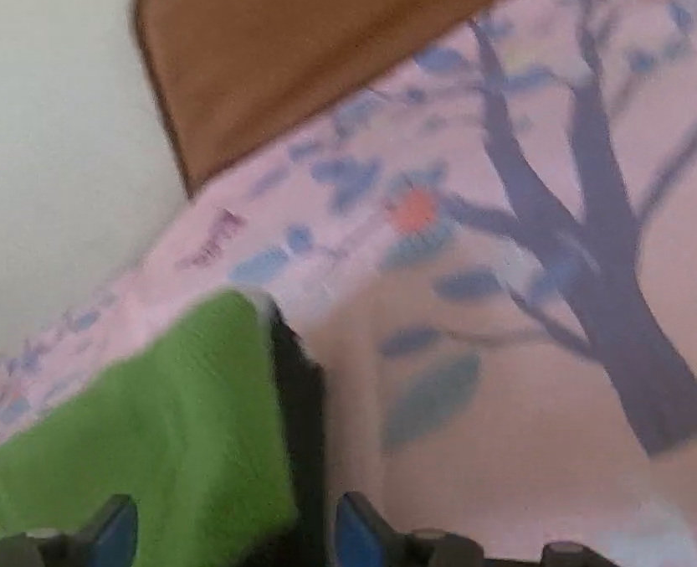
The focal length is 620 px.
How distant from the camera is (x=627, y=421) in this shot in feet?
0.50

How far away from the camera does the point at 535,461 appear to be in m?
0.16

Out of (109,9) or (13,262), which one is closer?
(109,9)

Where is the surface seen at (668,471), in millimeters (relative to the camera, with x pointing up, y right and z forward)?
(-41, 79, 134)

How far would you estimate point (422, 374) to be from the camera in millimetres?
215

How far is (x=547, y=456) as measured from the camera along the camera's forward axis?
16.2 centimetres

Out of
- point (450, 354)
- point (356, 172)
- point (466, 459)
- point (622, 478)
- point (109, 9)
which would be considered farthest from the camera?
point (109, 9)

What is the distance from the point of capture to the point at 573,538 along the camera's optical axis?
0.459 ft

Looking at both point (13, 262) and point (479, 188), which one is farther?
point (13, 262)

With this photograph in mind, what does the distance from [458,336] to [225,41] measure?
13.68 inches

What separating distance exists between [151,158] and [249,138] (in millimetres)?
92

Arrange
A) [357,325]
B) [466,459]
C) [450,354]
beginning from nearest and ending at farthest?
[466,459]
[450,354]
[357,325]

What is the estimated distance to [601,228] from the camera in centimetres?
20.7

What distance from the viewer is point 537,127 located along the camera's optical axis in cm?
27.0

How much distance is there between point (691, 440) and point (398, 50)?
1.279 ft

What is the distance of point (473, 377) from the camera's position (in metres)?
0.20

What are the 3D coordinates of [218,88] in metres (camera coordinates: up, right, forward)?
(0.157, -0.097, 0.484)

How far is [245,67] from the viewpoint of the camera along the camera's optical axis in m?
0.47

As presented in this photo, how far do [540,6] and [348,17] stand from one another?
0.15 metres

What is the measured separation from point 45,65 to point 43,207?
13.6 centimetres

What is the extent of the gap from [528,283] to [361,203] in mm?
125

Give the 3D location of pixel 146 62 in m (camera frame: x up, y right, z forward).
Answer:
(0.184, -0.154, 0.476)

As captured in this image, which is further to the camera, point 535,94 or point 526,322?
point 535,94
